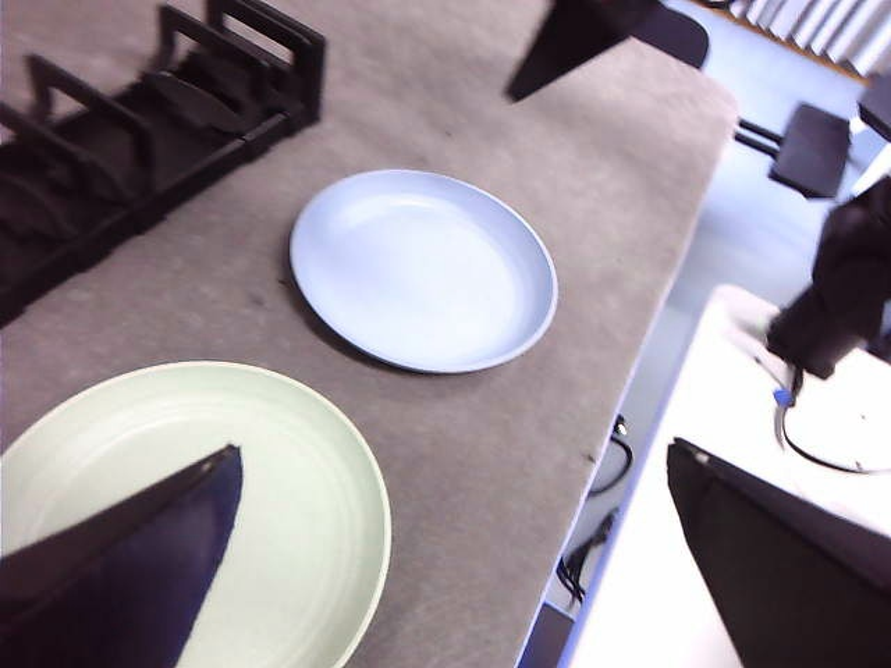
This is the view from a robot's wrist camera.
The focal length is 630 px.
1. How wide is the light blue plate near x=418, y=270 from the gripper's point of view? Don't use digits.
Twenty centimetres.
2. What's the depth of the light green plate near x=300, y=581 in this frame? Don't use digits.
Thirty-three centimetres.
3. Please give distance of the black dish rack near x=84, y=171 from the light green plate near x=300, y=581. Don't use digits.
Twenty-seven centimetres.
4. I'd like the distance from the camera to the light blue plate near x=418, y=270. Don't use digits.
Forty-nine centimetres.
